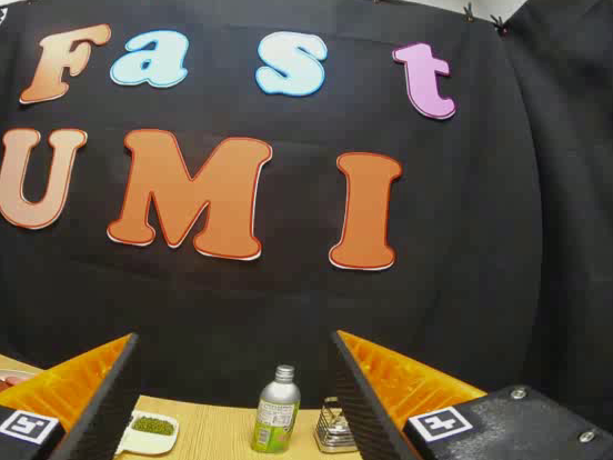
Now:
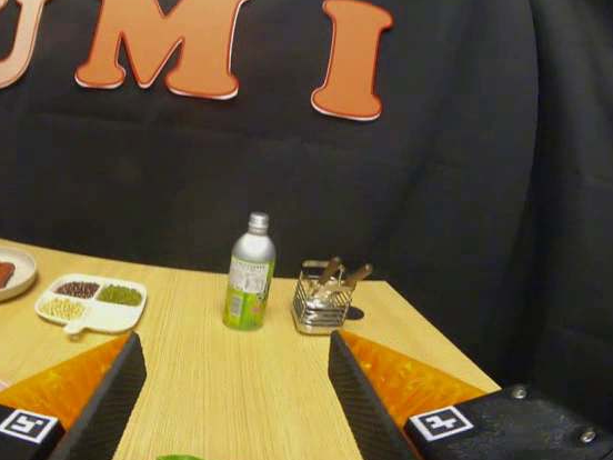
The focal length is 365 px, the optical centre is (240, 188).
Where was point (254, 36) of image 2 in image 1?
[274, 196]
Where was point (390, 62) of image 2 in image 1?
[400, 209]
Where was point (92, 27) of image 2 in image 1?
[123, 183]
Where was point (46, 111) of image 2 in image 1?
[78, 257]
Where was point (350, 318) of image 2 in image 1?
hidden
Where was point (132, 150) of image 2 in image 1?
[161, 301]
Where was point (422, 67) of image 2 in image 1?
[430, 209]
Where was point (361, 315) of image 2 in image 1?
hidden
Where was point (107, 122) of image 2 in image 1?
[137, 276]
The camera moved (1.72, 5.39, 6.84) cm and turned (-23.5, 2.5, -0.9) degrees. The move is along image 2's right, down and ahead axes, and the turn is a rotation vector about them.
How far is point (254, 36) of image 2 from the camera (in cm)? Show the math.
In image 1: (274, 196)
Lens distortion: too large to triangulate
Estimated depth ≈ 73.9 cm
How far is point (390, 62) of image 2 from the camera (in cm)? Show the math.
In image 1: (400, 209)
Lens distortion: too large to triangulate
Estimated depth ≈ 73.9 cm
